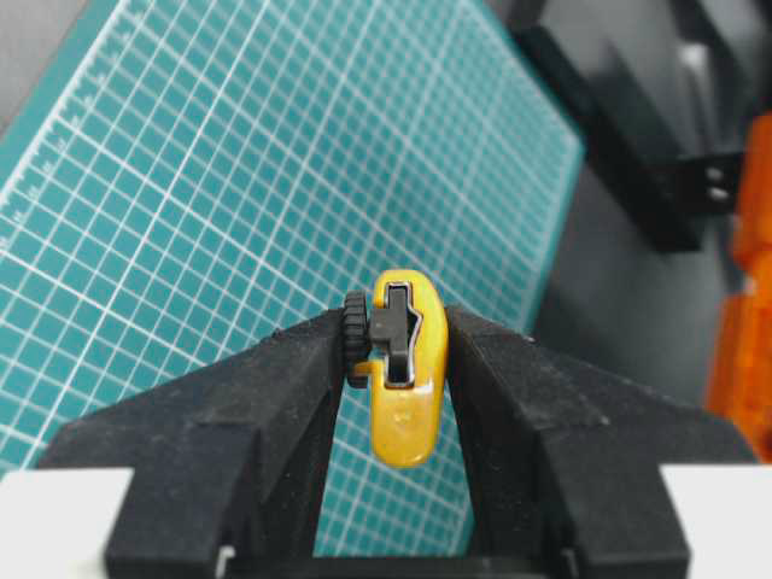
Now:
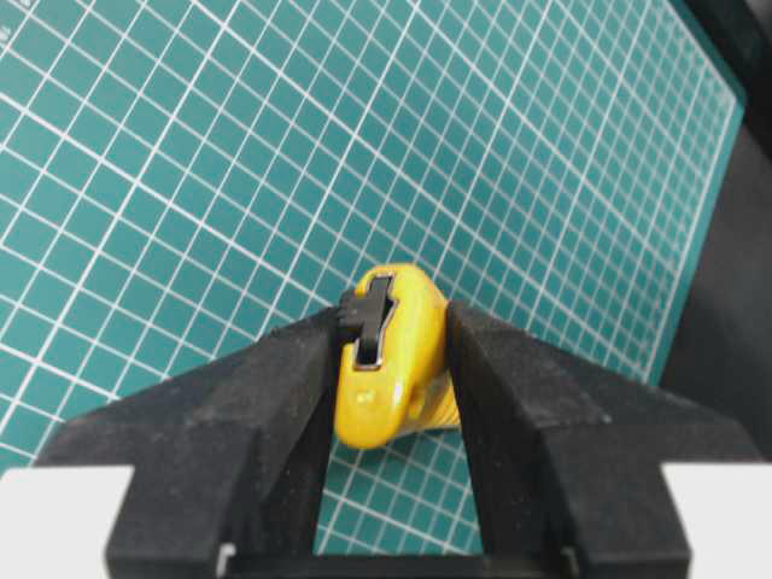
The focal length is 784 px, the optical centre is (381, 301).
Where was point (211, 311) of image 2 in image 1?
[214, 286]
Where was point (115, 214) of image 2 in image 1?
[153, 217]
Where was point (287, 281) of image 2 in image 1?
[263, 266]
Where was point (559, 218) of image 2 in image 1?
[447, 226]
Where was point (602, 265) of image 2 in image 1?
[480, 263]
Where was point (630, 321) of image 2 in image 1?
[502, 304]
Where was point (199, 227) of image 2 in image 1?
[206, 227]
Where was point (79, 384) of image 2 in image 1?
[131, 332]
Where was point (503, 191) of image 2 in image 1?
[407, 206]
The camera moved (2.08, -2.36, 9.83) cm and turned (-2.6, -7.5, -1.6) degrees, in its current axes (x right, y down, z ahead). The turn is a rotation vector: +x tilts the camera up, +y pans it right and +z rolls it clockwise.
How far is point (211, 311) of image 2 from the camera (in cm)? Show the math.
Same point in image 1: (214, 286)
Lens distortion: small
Corrected for the turn = (214, 286) rotated by (2.6, 7.5, 1.6) degrees = (320, 248)
Disparity in x = 320 − 211 = 109 px
Pixels from centre = 320 − 381 = -61 px
Depth = (focal length × move right − pixels from centre × move ahead) ÷ disparity = (784 × 2.08 − (-61) × 9.83) ÷ 109 = (1630.72 − (-599.63)) ÷ 109 = 2230.35 ÷ 109 = 20.5 cm
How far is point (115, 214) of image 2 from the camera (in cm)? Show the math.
Same point in image 1: (153, 217)
Lens distortion: small
Corrected for the turn = (153, 217) rotated by (2.6, 7.5, 1.6) degrees = (263, 179)
Disparity in x = 263 − 115 = 148 px
Pixels from centre = 263 − 381 = -118 px
Depth = (focal length × move right − pixels from centre × move ahead) ÷ disparity = (784 × 2.08 − (-118) × 9.83) ÷ 148 = (1630.72 − (-1159.94)) ÷ 148 = 2790.66 ÷ 148 = 18.9 cm
